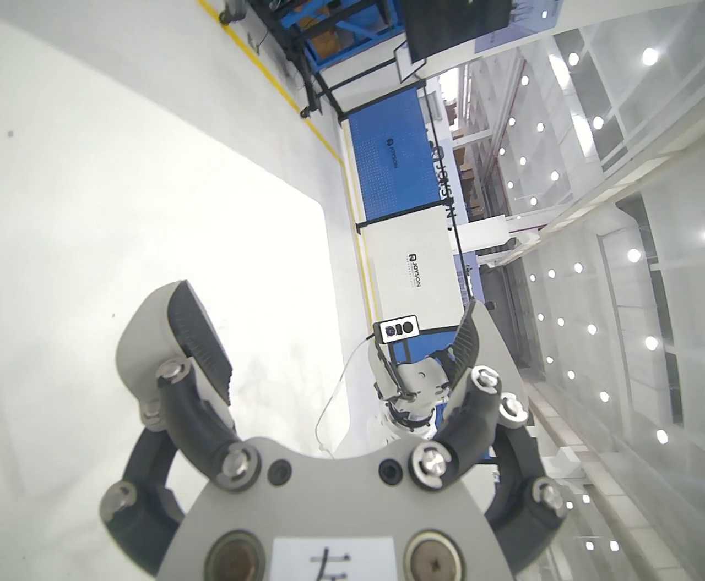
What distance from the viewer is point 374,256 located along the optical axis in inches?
134.79

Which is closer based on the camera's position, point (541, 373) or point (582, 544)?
point (582, 544)

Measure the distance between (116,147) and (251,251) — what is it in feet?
0.660

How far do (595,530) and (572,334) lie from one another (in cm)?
358.2

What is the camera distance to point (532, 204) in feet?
18.426

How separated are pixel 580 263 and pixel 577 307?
35.37 inches

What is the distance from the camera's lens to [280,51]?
7.064ft

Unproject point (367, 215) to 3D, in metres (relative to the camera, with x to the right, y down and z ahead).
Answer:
(0.322, -0.971, 3.429)

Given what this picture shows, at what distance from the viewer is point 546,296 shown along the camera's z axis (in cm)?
604.0

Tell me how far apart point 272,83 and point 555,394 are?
7.630 m

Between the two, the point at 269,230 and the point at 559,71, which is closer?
the point at 269,230

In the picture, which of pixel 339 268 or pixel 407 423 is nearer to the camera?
pixel 407 423

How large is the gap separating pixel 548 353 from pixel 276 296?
25.454ft

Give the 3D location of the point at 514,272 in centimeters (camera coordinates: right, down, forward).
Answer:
(432.4, -44.7, 650.9)

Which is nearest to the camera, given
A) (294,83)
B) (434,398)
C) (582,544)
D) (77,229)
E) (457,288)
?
(77,229)

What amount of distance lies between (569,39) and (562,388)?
22.447 ft

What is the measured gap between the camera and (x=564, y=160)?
4567 mm

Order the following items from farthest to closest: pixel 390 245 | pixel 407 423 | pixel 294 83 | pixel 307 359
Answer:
pixel 390 245 → pixel 294 83 → pixel 307 359 → pixel 407 423

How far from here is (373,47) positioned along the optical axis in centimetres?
258.1

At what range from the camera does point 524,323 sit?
21.002 feet

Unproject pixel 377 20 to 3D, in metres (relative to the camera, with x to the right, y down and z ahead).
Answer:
(0.311, -2.445, 2.228)

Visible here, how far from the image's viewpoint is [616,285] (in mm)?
4310

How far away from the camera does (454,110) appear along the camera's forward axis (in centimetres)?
584.9
